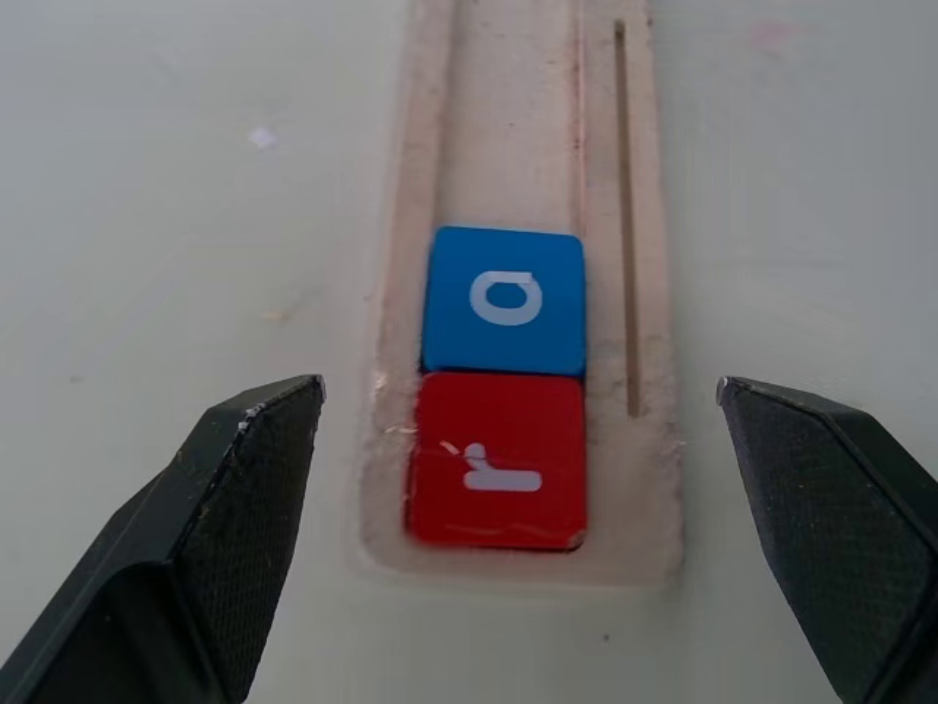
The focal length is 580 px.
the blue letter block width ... 3cm
